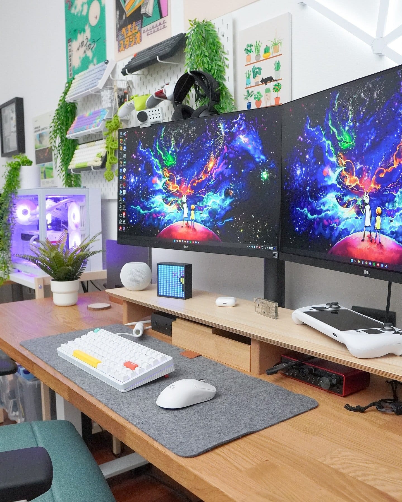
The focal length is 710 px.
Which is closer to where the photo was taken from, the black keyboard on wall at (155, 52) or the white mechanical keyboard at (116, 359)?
The white mechanical keyboard is closest.
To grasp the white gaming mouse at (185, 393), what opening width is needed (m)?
My estimate is 0.058 m.
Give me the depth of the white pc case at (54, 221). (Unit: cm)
It's 306.6 cm away.
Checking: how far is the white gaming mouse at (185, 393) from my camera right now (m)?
Roughly 1.530 m.
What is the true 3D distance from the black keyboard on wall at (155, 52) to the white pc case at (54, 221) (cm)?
About 94.4 cm.
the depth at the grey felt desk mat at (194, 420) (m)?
Depth: 1.478 m.
